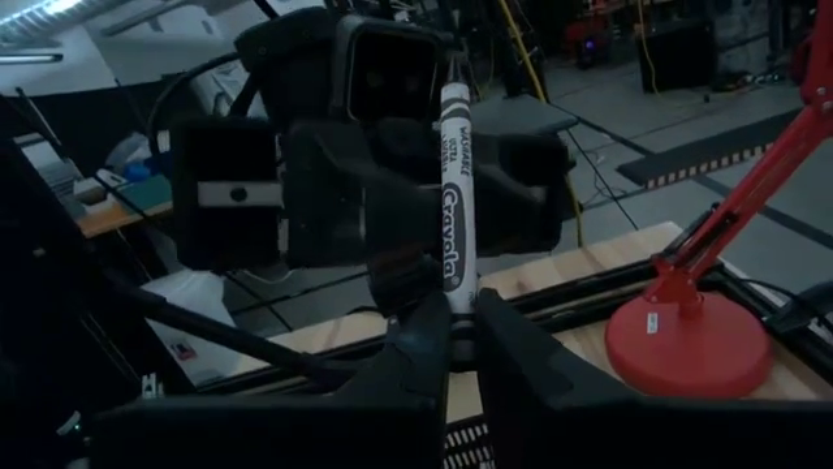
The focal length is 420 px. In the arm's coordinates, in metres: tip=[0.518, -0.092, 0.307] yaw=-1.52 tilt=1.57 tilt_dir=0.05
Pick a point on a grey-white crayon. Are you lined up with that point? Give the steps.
Grey-white crayon: at (450, 196)
Where the gripper would land if lowered straight down: (461, 307)
Error right in the image ≈ 0.006 m, after correcting for the viewing angle (in raw pixels, the point is left of the landing spot)
Error up in the image ≈ 0.011 m
Image right, in the arm's axes = (cos(yaw), sin(yaw)) = (cos(-1.52), sin(-1.52)) = (0.051, -0.999)
Image up, in the arm's axes = (-sin(yaw), cos(yaw)) = (0.999, 0.051)
Move = error right × image right + error up × image up = 0.006 × (0.051, -0.999) + 0.011 × (0.999, 0.051) = (0.011, -0.005) m
Target = tip + move = (0.518, -0.092) + (0.011, -0.005) = (0.529, -0.097) m
Length of the move = √(0.011² + (-0.005)²) = 0.012 m
Lined up (within 0.02 m)? 0.012 < 0.02, so yes
